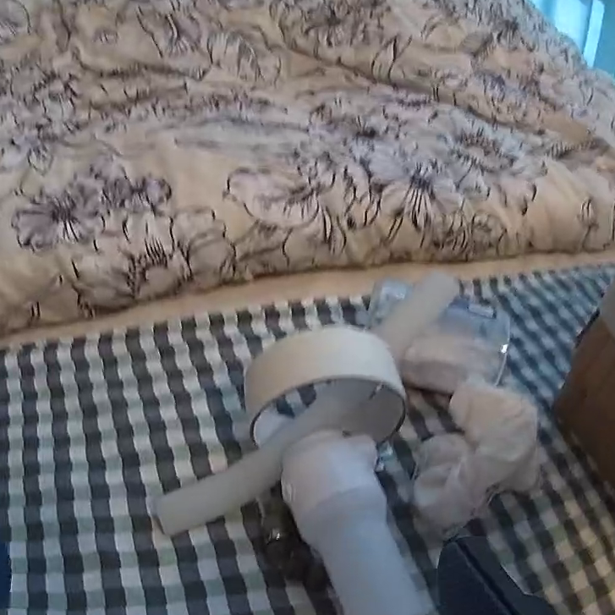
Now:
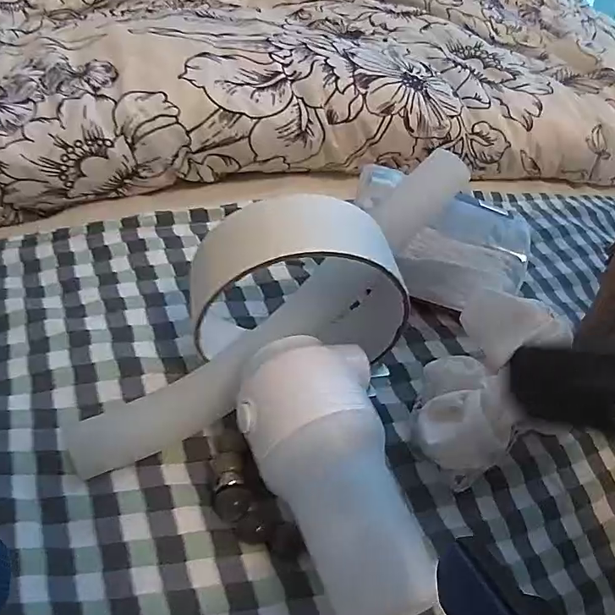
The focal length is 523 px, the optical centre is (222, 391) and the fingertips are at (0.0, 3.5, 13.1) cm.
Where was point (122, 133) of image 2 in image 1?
[178, 246]
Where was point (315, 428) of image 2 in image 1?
[336, 499]
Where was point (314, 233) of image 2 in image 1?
[338, 360]
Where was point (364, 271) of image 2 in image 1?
[372, 384]
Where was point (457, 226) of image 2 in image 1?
[451, 327]
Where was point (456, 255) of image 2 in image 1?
[448, 353]
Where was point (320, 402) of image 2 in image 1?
[340, 481]
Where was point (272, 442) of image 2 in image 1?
[306, 508]
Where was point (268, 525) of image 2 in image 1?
[303, 565]
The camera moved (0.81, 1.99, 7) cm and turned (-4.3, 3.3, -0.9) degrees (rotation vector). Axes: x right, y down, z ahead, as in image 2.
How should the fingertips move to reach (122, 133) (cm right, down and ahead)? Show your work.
Same point in image 1: (178, 246)
Lens distortion: too large to triangulate
Estimated depth ≈ 25.9 cm
Right of the camera ≈ -5.5 cm
Down from the camera ≈ -14.2 cm
From the fingertips = (right, down, depth) - fingertips = (-5.5, -14.2, 25.9) - (0.0, 3.5, 13.1) = (-5.5, -17.7, 12.8) cm
Would the fingertips close on that exact spot? no
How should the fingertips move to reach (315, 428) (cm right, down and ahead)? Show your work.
Same point in image 1: (336, 499)
Lens distortion: too large to triangulate
Estimated depth ≈ 15.2 cm
Right of the camera = (x - centre x) · depth / focal length = (315 - 222) · 15.2 / 523 = 2.7 cm
Down from the camera = (y - centre y) · depth / focal length = (428 - 391) · 15.2 / 523 = 1.1 cm
From the fingertips = (right, down, depth) - fingertips = (2.7, 1.1, 15.2) - (0.0, 3.5, 13.1) = (2.7, -2.4, 2.1) cm
Would the fingertips close on that exact spot? no
